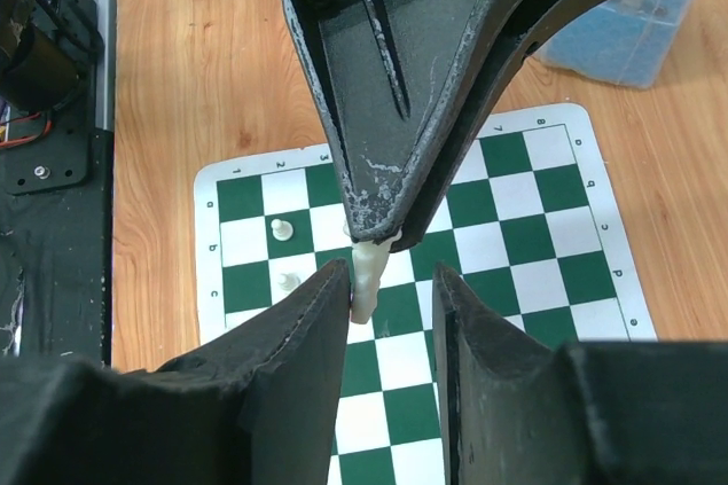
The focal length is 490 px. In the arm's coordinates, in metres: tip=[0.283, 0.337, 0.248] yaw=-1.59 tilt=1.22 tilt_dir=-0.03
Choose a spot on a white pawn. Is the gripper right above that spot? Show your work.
White pawn: pixel (280, 227)
Going straight down, the gripper lands at: (402, 343)
Gap right in the picture: about -0.096 m
Gap up in the picture: about 0.087 m
Picture right, in the arm's axes = (cos(yaw), sin(yaw)) = (cos(-1.59), sin(-1.59)) = (-0.019, -1.000)
Picture up, in the arm's axes = (-sin(yaw), cos(yaw)) = (1.000, -0.019)
Move = gap right * picture right + gap up * picture up = -0.096 * (-0.019, -1.000) + 0.087 * (1.000, -0.019) = (0.089, 0.094) m
Target = tip + move = (0.283, 0.337) + (0.089, 0.094) = (0.372, 0.431) m
Length of the move = sqrt(0.089^2 + 0.094^2) = 0.129 m
Lined up (within 0.02 m)? 0.129 >= 0.02, so no
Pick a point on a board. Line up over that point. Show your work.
Board: pixel (526, 233)
Going straight down, the gripper lands at: (402, 343)
Gap right in the picture: about 0.097 m
Gap up in the picture: about 0.084 m
Picture right, in the arm's axes = (cos(yaw), sin(yaw)) = (cos(-1.59), sin(-1.59)) = (-0.019, -1.000)
Picture up, in the arm's axes = (-sin(yaw), cos(yaw)) = (1.000, -0.019)
Move = gap right * picture right + gap up * picture up = 0.097 * (-0.019, -1.000) + 0.084 * (1.000, -0.019) = (0.082, -0.099) m
Target = tip + move = (0.283, 0.337) + (0.082, -0.099) = (0.365, 0.238) m
Length of the move = sqrt(0.082^2 + (-0.099)^2) = 0.129 m
Lined up before moving (within 0.02 m)? 0.129 >= 0.02, so no
